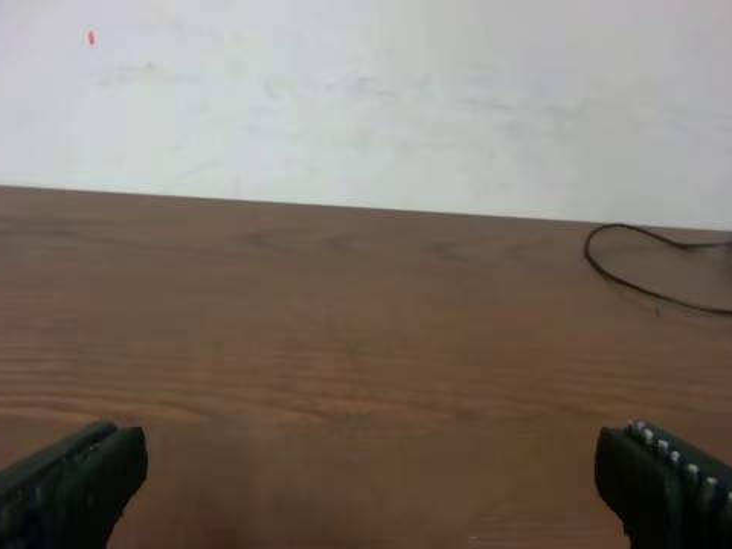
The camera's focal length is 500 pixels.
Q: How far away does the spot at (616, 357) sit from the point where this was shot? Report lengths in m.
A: About 0.414 meters
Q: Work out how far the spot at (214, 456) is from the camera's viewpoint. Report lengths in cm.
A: About 28.9 centimeters
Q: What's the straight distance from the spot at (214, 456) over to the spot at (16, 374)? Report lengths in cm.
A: About 15.2 centimeters
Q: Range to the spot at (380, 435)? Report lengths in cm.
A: About 31.5 centimeters
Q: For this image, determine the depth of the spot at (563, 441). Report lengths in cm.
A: About 32.8 centimeters
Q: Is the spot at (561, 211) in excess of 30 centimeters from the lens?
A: Yes
